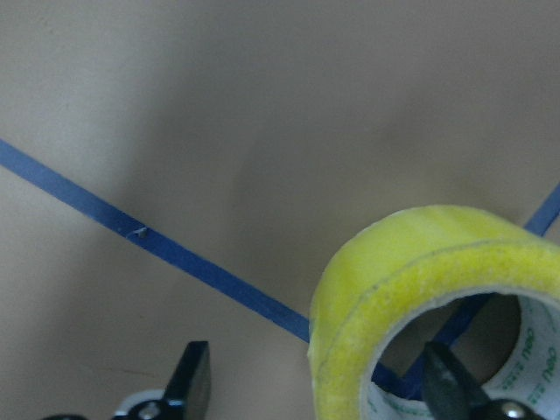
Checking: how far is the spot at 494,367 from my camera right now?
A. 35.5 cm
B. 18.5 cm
B

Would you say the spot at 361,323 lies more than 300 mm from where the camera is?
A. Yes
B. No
B

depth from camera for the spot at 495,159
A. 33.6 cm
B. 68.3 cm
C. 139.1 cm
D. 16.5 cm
D

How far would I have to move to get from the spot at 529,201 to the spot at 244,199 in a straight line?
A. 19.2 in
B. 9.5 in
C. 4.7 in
C

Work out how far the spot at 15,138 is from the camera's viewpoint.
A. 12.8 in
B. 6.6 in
B

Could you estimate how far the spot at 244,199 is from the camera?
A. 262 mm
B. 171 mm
B

